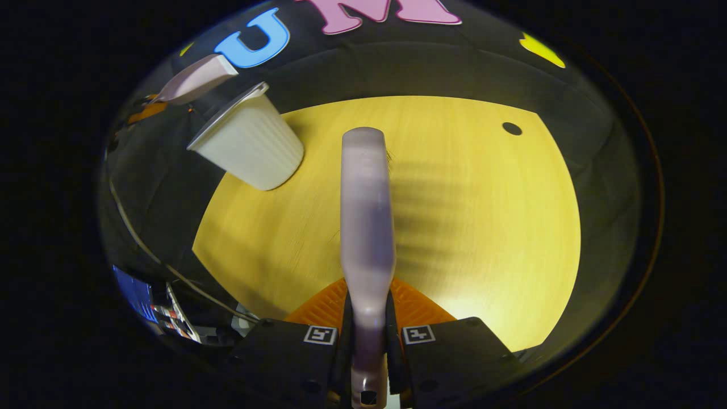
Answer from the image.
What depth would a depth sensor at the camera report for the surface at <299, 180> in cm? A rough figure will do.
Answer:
approx. 29cm
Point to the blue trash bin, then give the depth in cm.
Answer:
This photo doesn't show any blue trash bin.
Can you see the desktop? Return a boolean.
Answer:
true
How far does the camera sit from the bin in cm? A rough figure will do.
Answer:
approx. 21cm
